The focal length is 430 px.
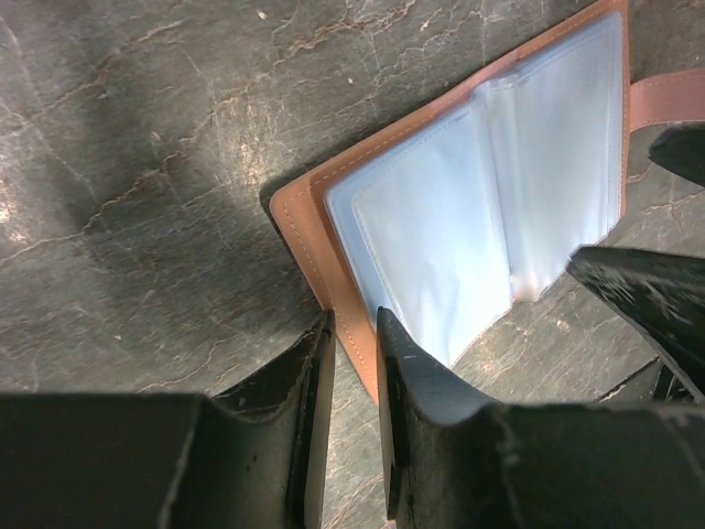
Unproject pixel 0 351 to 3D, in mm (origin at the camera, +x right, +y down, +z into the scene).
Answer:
(-87, 21, 104)

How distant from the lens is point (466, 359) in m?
0.203

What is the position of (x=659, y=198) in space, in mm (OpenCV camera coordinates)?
(169, -38, 241)

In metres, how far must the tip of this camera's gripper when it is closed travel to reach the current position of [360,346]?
0.017

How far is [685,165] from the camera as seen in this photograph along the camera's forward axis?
15.6 cm

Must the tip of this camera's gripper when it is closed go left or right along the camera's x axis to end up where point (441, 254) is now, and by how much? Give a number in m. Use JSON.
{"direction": "right", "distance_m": 0.032}

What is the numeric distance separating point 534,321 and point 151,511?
0.724 ft

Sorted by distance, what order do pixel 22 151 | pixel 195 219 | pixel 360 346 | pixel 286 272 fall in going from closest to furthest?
1. pixel 22 151
2. pixel 195 219
3. pixel 286 272
4. pixel 360 346

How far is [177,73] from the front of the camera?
0.331 feet

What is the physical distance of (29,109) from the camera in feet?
0.295

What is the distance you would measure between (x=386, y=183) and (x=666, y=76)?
14.1 centimetres

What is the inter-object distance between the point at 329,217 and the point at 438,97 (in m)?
0.054

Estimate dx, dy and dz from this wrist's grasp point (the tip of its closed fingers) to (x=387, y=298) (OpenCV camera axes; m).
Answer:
(0.012, -0.008, 0.001)

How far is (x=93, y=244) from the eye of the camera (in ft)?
0.346

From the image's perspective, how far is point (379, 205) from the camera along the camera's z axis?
0.136m

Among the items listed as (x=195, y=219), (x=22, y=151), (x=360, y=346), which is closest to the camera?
(x=22, y=151)

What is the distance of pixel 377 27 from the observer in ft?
0.398

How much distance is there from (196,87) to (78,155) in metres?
0.031

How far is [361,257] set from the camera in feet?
0.458

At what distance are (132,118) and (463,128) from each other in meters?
0.099

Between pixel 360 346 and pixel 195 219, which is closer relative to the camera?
pixel 195 219

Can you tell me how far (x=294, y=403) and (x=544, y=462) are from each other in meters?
0.051

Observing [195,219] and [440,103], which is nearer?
[195,219]

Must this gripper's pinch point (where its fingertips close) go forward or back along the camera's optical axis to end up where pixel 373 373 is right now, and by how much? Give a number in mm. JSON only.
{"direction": "forward", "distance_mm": 21}

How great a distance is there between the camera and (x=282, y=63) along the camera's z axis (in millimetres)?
112

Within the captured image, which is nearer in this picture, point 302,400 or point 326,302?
point 302,400

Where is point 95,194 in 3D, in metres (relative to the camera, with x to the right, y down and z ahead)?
(-0.063, -0.017, 0.102)
